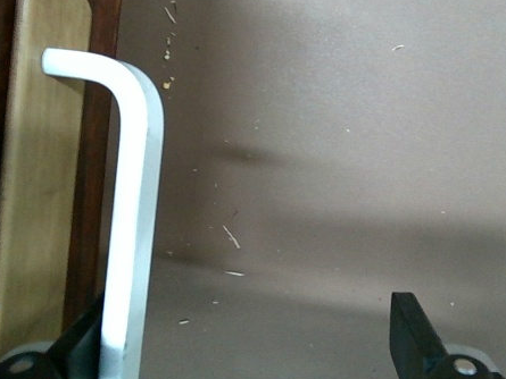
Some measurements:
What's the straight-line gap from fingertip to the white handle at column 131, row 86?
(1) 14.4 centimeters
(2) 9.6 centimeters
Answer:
(2) 9.6 centimeters
